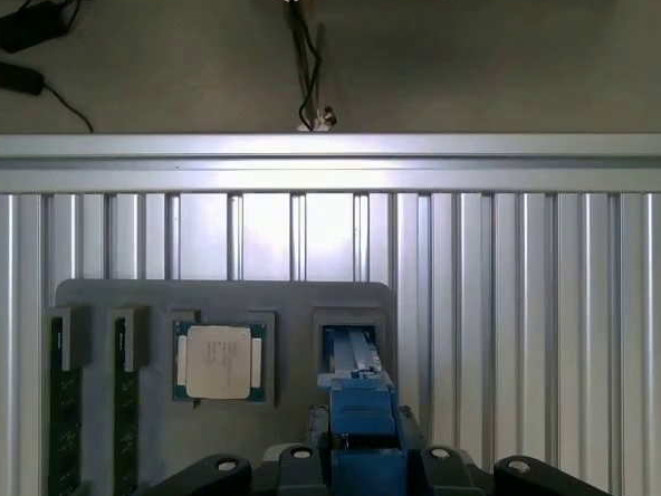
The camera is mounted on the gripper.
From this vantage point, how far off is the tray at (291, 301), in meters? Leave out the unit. 0.266
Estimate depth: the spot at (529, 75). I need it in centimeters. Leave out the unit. 112.5
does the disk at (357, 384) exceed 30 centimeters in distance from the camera no
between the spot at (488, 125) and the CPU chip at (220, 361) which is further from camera spot at (488, 125)
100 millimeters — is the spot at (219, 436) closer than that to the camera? no
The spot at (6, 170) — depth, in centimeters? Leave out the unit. 27.3
